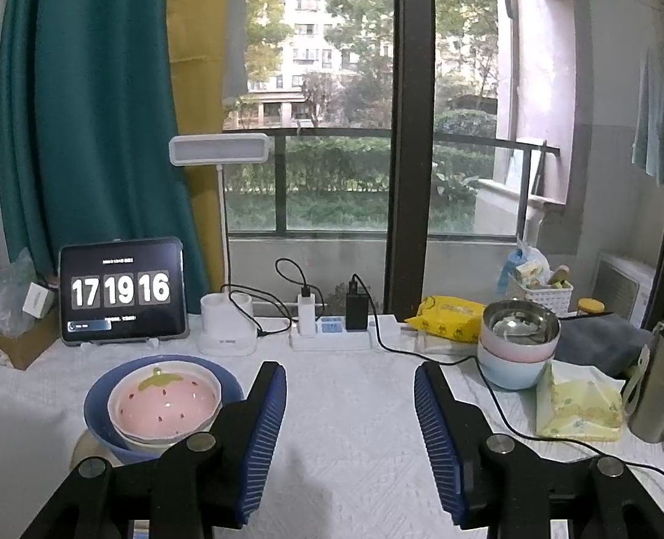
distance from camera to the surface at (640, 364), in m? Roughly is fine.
I'd say 0.36 meters.
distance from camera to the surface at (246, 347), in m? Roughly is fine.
I'd say 0.63 meters.
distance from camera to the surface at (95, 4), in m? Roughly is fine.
I'd say 0.47 meters.
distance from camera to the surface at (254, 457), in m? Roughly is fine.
I'd say 0.08 meters.
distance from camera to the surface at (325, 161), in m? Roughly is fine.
I'd say 0.78 meters.
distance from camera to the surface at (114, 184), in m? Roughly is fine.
I'd say 0.63 meters.
